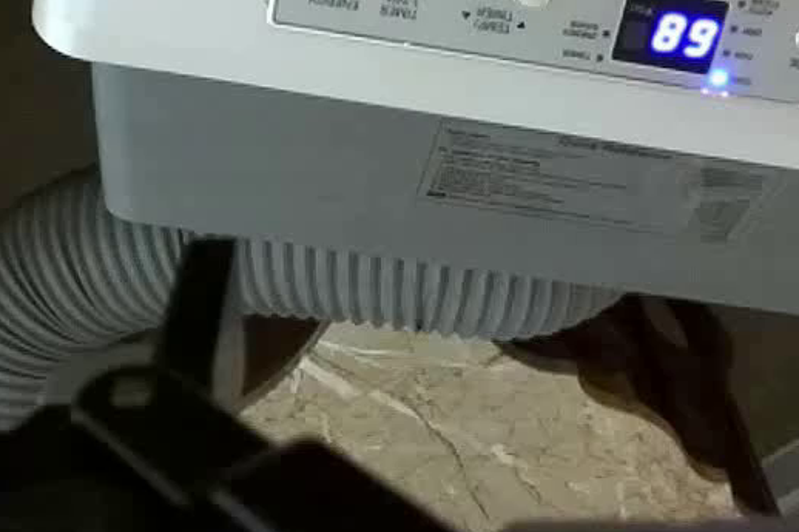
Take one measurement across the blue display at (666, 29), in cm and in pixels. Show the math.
Real size: about 3.9 cm
Endpoints: (622, 22), (720, 38)
Size in the image = sqrt((720 - 622)^2 + (38 - 22)^2) = 99 px
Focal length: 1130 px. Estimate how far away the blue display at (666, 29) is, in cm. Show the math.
Distance from the camera = focal length * real size / size in the image = 1130 * 3.9 / 99 = 44.5 cm
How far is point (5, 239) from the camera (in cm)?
83.4
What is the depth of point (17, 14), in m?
1.380
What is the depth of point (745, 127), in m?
0.458
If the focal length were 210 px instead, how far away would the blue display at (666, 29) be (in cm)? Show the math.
Distance from the camera = focal length * real size / size in the image = 210 * 3.9 / 99 = 8.3 cm
